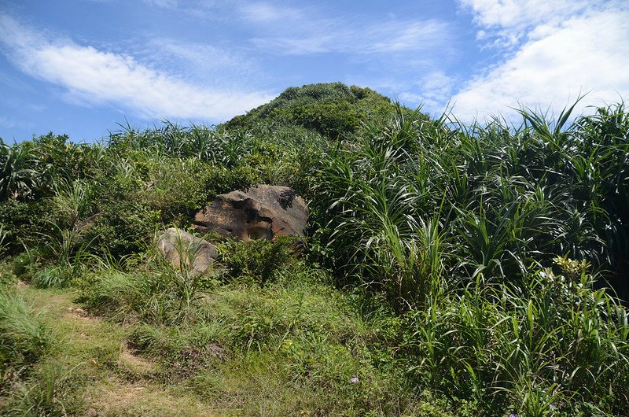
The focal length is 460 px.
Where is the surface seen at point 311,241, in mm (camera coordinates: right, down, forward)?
(-45, 535, 7555)

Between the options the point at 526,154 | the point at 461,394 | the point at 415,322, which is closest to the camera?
the point at 461,394

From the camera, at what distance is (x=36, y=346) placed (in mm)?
4230

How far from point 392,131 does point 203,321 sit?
202 inches

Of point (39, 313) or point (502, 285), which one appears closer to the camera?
point (39, 313)

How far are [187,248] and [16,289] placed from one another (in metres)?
2.20

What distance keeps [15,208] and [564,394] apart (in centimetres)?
796

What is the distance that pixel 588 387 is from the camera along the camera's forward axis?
4148mm

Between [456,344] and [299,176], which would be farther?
[299,176]

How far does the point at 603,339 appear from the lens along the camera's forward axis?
13.8ft

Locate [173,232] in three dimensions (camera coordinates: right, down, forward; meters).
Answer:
(-2.13, 0.36, 6.96)

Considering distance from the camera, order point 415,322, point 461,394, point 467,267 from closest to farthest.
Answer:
point 461,394
point 415,322
point 467,267

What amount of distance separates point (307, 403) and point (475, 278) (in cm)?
301

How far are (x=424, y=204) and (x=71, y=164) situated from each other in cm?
648

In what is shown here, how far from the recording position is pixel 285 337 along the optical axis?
4.85 meters

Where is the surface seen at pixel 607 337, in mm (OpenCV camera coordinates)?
(2733, 1199, 4301)

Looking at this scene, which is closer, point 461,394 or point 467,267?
point 461,394

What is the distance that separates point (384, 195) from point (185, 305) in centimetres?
324

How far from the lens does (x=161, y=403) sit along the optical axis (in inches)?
157

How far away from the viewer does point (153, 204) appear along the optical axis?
7.91 meters

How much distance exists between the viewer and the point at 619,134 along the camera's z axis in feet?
22.5

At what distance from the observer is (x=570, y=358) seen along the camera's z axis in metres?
4.34

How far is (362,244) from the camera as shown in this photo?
669 centimetres
